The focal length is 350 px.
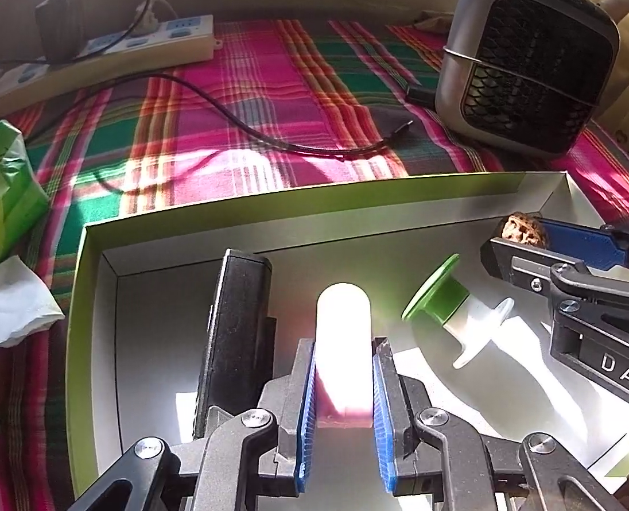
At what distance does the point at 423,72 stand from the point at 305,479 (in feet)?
1.103

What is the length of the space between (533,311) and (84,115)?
328mm

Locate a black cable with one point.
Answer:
[248,128]

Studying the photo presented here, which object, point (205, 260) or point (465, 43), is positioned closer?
point (205, 260)

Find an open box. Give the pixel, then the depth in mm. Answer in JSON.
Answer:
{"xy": [80, 292], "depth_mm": 103}

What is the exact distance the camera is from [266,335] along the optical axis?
0.115 m

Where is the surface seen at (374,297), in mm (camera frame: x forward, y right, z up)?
(146, 25, -17)

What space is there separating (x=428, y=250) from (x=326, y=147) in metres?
0.088

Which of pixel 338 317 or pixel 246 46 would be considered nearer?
pixel 338 317

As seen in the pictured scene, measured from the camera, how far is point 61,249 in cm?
14.7

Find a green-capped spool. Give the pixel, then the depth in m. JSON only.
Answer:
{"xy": [449, 313], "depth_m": 0.118}

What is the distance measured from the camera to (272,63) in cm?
27.6

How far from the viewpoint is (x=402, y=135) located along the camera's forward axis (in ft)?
0.718

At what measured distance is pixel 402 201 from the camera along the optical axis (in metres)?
0.150

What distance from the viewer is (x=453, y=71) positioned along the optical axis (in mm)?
191

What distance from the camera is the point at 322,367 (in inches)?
4.11

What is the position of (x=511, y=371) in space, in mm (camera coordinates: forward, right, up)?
(129, 84, -50)

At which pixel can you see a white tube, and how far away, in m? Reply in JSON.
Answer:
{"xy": [344, 345], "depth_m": 0.108}

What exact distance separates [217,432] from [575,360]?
3.95 inches

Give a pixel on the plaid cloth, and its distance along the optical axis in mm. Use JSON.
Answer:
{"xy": [284, 97], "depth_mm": 237}

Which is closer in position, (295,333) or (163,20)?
(295,333)

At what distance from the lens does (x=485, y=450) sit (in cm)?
6.2
